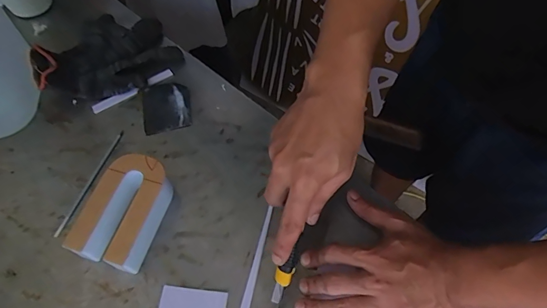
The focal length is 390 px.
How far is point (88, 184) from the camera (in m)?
0.444
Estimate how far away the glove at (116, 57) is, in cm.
51.9
